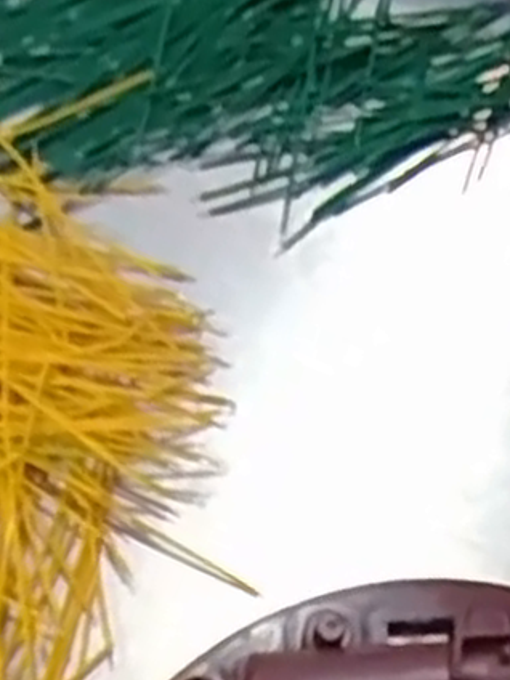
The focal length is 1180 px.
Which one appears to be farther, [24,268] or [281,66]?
[281,66]

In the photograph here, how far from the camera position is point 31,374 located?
202 millimetres

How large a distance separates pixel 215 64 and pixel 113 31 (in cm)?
2.3

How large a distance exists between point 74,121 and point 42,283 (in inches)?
1.53

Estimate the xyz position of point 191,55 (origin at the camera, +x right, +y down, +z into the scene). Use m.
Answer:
(-0.013, -0.057, 0.246)

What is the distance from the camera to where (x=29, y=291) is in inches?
8.56

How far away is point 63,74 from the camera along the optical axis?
0.801 feet

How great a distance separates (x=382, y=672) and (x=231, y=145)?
0.11 meters

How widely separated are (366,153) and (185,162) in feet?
0.12

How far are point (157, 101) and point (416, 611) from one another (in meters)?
0.11

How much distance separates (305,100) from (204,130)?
0.02 m

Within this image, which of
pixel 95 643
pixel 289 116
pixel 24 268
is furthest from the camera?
pixel 289 116

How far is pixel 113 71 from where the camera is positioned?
24.3 cm

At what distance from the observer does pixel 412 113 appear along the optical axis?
0.24 meters

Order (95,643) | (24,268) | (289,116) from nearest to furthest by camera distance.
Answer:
(95,643), (24,268), (289,116)

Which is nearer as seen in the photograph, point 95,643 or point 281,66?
point 95,643

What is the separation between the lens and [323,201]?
0.24 metres

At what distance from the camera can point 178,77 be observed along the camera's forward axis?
9.60 inches

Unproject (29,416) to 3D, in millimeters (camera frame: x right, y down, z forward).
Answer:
(-38, 13, 199)

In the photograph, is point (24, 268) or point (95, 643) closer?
point (95, 643)

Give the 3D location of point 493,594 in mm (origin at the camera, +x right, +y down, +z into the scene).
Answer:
(40, 42, 194)

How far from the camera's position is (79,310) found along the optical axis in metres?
0.22

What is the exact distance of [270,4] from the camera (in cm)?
25.2
